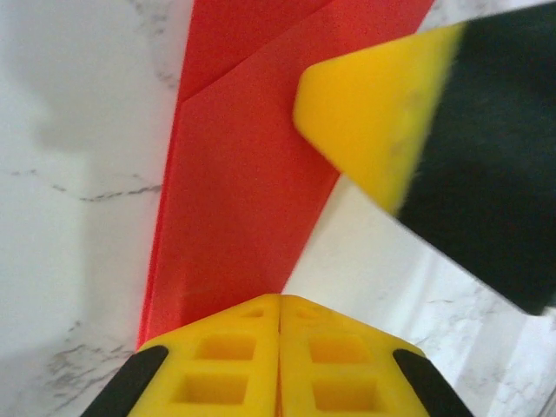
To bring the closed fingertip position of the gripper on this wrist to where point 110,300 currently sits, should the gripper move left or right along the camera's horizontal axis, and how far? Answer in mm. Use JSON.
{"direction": "left", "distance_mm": 35}

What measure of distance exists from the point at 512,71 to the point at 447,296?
0.144m

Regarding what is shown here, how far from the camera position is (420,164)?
6.1 centimetres

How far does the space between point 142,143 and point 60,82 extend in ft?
0.056

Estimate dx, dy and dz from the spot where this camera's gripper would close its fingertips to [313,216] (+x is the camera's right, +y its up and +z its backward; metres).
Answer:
(0.009, 0.027, -0.003)

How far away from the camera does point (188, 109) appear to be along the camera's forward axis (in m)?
0.072

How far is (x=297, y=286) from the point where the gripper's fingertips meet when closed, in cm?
1.1

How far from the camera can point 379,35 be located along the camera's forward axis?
0.337 ft

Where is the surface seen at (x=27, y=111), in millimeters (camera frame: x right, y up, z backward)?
(-42, 16, -56)

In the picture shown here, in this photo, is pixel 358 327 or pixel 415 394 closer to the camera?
pixel 415 394

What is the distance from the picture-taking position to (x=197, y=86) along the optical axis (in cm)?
7.3

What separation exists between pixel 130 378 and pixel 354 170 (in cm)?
5.6

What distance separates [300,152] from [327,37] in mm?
32

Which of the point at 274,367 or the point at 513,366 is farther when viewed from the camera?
the point at 513,366

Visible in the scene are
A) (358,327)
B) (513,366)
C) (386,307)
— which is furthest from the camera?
(513,366)

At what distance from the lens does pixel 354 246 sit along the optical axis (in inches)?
4.59

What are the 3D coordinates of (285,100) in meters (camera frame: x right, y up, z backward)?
(0.002, 0.027, -0.086)

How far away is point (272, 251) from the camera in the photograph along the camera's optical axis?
0.091 meters

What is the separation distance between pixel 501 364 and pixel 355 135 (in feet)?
0.876

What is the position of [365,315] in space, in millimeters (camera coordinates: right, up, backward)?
(33, -41, -128)

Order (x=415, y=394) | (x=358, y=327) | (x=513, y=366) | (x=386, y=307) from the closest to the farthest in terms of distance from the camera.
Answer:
(x=415, y=394) → (x=358, y=327) → (x=386, y=307) → (x=513, y=366)

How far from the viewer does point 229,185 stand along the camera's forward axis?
8.0cm

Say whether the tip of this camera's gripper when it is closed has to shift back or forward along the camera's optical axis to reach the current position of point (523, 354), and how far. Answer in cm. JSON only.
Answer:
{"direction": "forward", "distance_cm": 18.7}

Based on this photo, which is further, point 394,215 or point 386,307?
point 386,307

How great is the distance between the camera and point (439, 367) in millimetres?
178

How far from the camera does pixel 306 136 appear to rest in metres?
0.085
